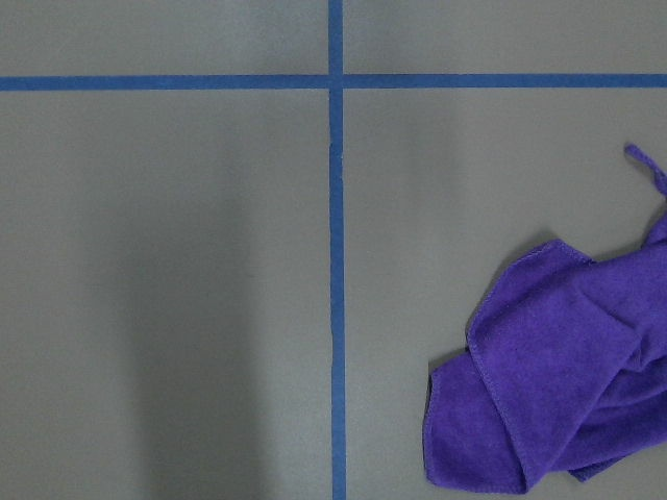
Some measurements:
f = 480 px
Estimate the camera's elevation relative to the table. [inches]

The camera is at 13.6 inches.

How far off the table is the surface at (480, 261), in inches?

It's 0.0 inches up.

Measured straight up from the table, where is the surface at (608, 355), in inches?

It's 0.7 inches up.

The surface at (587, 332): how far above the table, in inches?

Its height is 0.6 inches.

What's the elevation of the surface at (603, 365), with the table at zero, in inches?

It's 0.6 inches up.

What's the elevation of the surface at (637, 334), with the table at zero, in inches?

It's 0.9 inches up.

